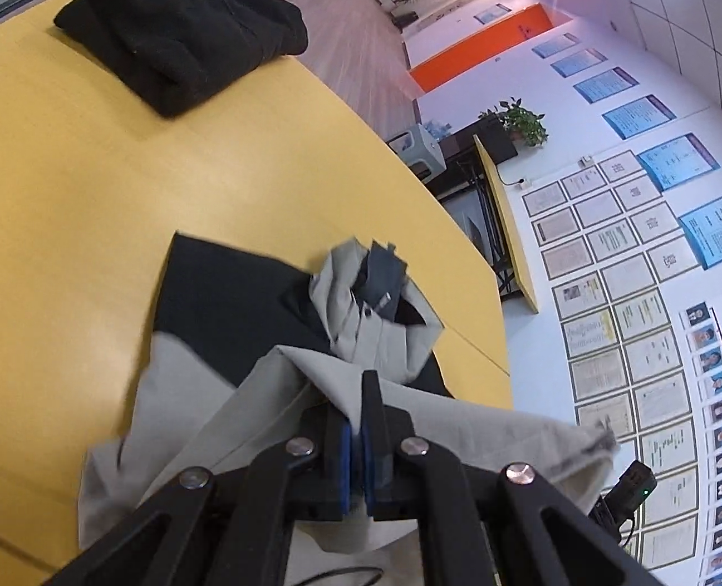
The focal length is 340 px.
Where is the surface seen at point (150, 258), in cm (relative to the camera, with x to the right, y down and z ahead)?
(-15.1, -2.5, 21.1)

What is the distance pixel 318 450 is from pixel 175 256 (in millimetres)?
207

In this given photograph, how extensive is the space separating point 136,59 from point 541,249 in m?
2.447

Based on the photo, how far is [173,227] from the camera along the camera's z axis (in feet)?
0.764

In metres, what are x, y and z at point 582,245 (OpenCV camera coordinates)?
(1.498, -0.322, 1.936)

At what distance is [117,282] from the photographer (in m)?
0.186

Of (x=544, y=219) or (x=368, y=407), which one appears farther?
(x=544, y=219)

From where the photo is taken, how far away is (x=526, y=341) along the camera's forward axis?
1.934m

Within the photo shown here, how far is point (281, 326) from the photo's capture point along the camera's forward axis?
286 mm

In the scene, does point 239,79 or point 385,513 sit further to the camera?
point 239,79

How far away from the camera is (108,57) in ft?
0.645

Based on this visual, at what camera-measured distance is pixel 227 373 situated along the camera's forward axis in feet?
0.761

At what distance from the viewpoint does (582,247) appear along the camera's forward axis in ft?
6.328

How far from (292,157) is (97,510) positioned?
0.398 meters

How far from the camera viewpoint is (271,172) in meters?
0.345

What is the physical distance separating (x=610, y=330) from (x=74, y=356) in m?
2.161

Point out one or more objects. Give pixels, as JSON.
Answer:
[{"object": "folded black garment", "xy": [180, 26]}, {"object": "yellow table", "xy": [30, 177]}]

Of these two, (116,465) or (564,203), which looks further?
(564,203)
